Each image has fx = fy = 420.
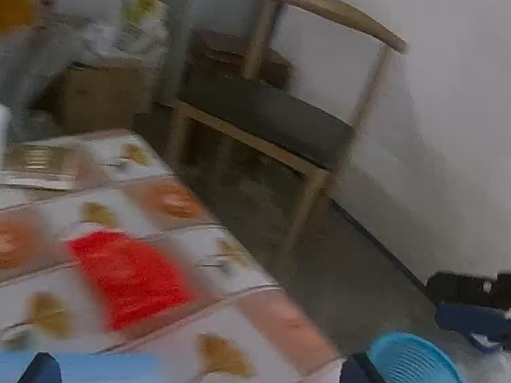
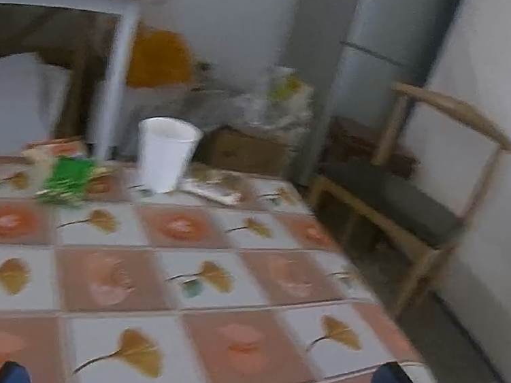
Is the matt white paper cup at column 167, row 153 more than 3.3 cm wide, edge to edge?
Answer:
yes
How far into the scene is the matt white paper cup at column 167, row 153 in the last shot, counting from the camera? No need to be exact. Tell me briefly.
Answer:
52 cm, roughly.
